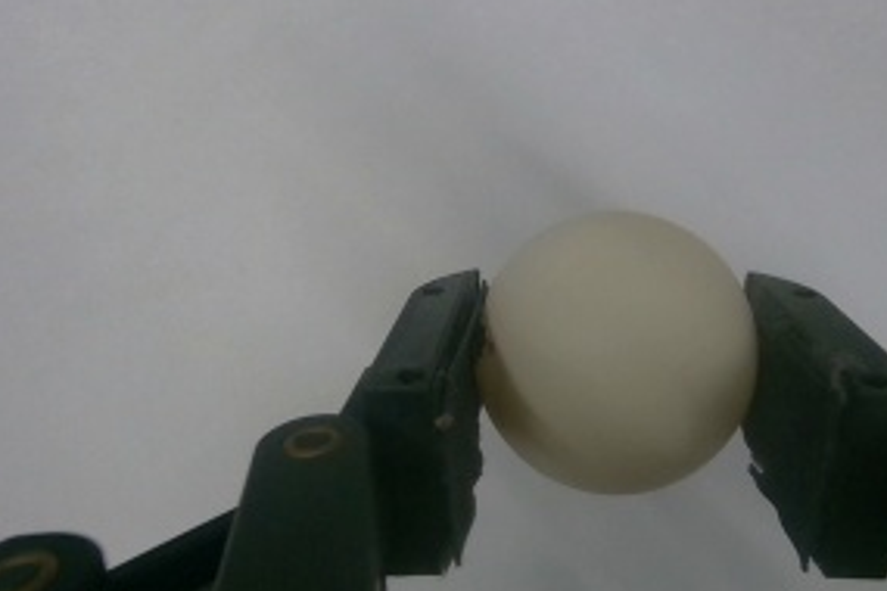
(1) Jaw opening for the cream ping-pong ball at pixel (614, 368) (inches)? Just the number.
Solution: 1.5
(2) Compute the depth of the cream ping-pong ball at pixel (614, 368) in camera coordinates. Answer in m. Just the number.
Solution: 0.087
